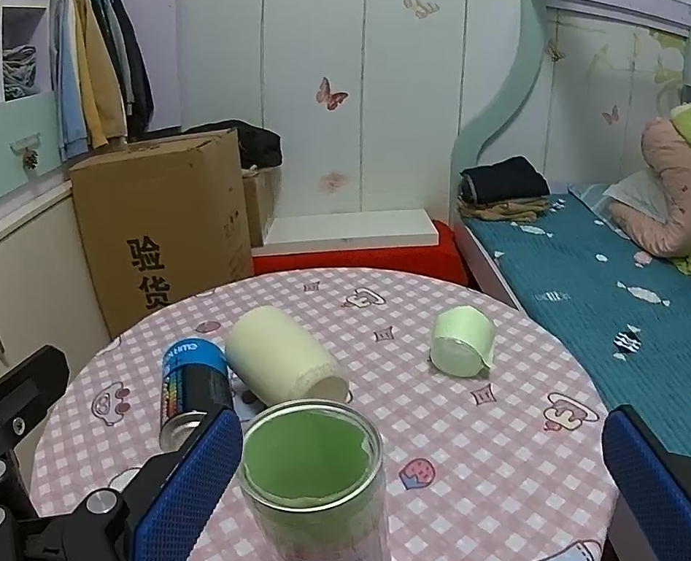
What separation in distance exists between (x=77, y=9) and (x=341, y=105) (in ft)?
3.537

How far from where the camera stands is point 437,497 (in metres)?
0.300

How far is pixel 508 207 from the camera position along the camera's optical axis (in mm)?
1550

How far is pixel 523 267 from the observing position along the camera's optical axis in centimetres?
123.8

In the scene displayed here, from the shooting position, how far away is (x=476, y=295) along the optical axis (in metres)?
0.564

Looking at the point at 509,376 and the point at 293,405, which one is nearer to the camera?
the point at 293,405

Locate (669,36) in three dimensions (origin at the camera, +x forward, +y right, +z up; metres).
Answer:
(1.437, 1.425, 1.147)

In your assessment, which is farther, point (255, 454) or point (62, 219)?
point (62, 219)

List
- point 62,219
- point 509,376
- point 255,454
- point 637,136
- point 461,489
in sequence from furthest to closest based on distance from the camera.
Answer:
1. point 637,136
2. point 62,219
3. point 509,376
4. point 461,489
5. point 255,454

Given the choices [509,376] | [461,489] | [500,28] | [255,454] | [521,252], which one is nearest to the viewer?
[255,454]

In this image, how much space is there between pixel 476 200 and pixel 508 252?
0.313m

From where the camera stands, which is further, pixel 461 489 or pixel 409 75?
pixel 409 75

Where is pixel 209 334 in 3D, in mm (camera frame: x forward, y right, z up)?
(529, -166, -64)

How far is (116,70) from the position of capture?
1.299 m

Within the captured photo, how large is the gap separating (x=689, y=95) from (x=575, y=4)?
720 millimetres

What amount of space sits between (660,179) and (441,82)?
0.916 metres

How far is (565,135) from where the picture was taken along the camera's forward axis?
5.581 feet

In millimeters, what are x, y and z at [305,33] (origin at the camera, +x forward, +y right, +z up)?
(1549, -186, 945)

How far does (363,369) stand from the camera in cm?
45.0

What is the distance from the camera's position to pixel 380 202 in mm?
1861

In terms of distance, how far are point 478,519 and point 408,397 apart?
0.147 metres

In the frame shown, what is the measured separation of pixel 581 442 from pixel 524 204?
1.381 meters

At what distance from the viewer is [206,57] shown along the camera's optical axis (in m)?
1.580
